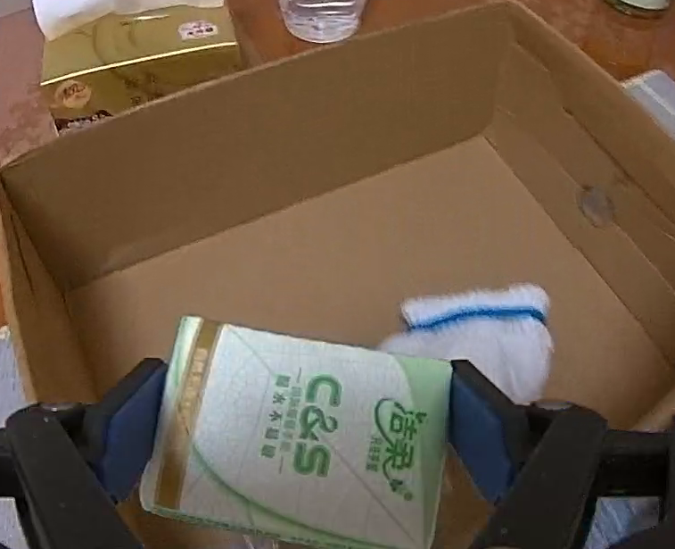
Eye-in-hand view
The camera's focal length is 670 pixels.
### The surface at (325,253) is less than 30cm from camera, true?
no

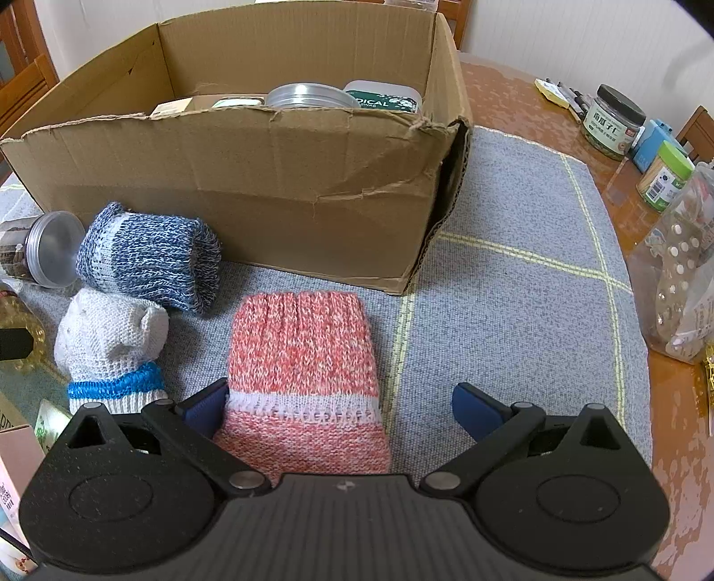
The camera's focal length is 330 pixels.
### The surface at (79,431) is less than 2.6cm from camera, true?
no

